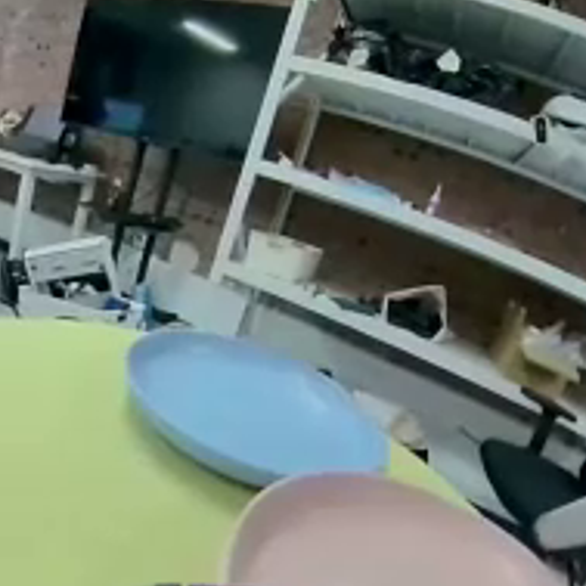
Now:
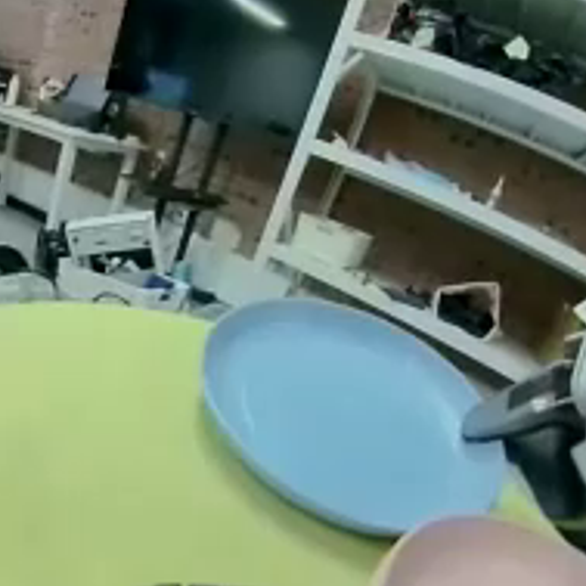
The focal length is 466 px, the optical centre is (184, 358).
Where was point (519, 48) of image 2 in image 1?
[450, 60]
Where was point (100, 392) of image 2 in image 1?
[33, 389]
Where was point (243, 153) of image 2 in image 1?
[196, 176]
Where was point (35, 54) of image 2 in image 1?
out of view
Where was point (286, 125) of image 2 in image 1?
[235, 148]
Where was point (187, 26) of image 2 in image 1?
[141, 55]
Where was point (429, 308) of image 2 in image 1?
[379, 314]
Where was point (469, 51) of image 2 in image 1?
[403, 67]
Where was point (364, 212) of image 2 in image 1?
[315, 227]
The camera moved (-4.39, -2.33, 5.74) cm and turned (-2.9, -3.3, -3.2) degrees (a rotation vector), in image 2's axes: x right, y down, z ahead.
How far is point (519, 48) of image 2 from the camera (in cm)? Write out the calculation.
Same point in image 1: (450, 60)
Lens distortion: too large to triangulate
Estimated depth ≈ 121.5 cm
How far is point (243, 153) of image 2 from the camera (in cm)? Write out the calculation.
Same point in image 1: (196, 176)
Lens distortion: too large to triangulate
Estimated depth ≈ 239.5 cm
